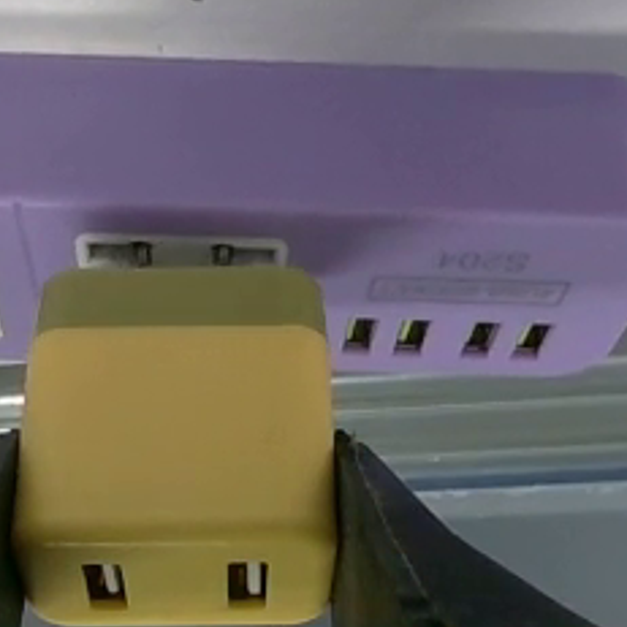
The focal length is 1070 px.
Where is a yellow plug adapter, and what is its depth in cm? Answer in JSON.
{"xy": [172, 473], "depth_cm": 13.4}
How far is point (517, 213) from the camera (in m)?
0.16
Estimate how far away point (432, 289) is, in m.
0.18
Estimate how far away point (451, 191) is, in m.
0.16
